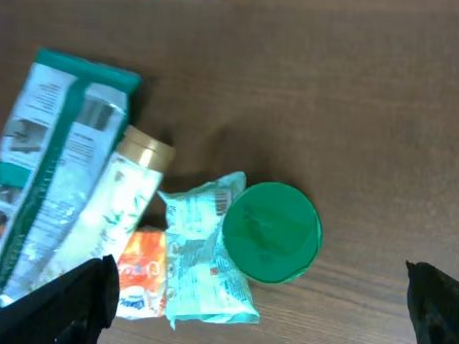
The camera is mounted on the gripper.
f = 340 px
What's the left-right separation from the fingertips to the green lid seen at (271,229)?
Around 1.0 cm to the right.
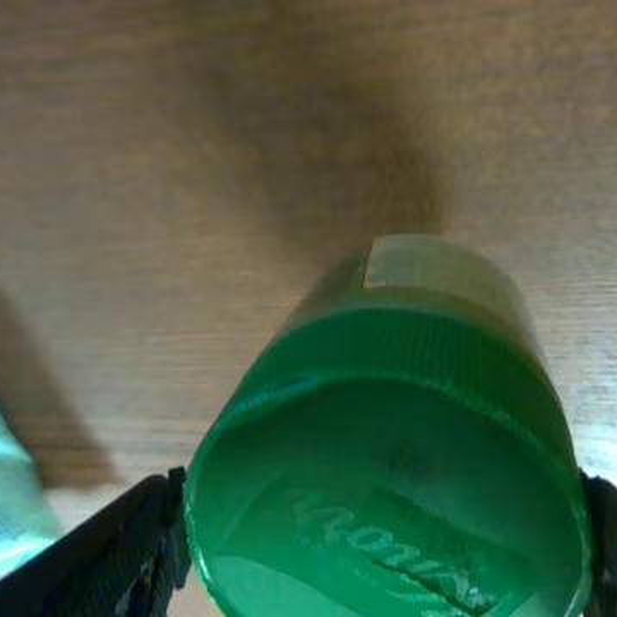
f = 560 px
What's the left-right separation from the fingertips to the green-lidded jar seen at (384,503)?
Around 0.3 cm to the right.
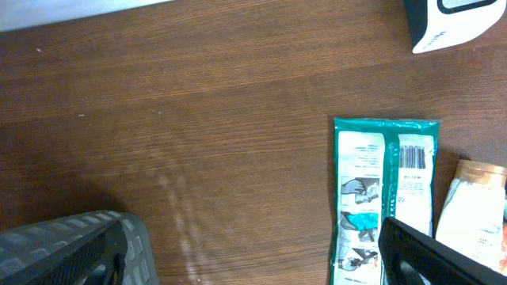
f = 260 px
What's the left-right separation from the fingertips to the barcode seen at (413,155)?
Around 21.4 cm to the right.
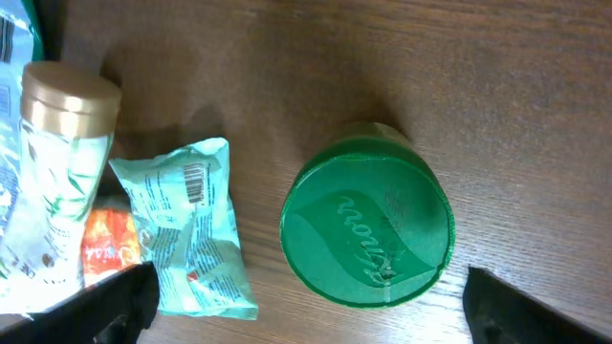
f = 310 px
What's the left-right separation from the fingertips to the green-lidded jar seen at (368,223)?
Around 2.5 cm to the right.
